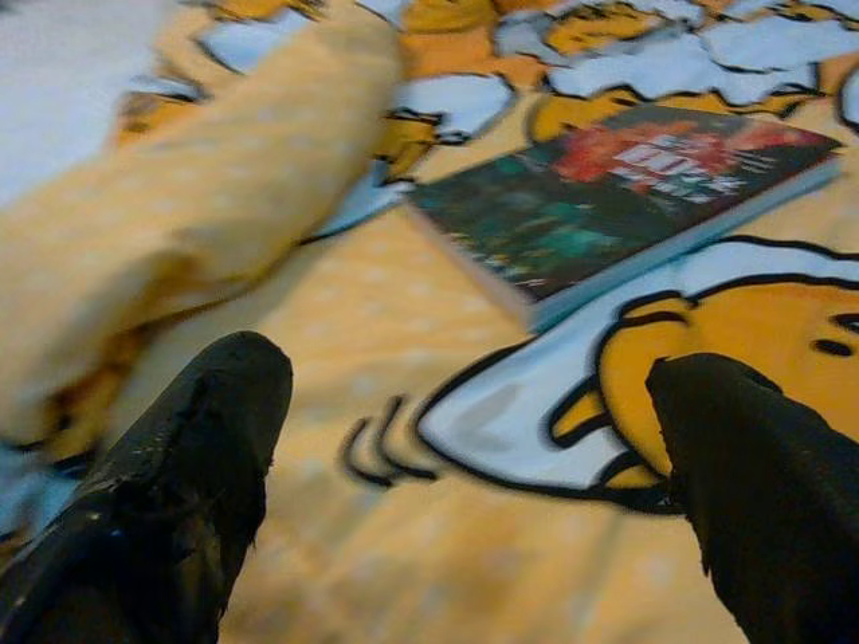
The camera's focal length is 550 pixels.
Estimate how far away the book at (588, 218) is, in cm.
29.6
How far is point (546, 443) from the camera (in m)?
0.207
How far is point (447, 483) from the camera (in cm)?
21.0
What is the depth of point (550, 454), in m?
0.205
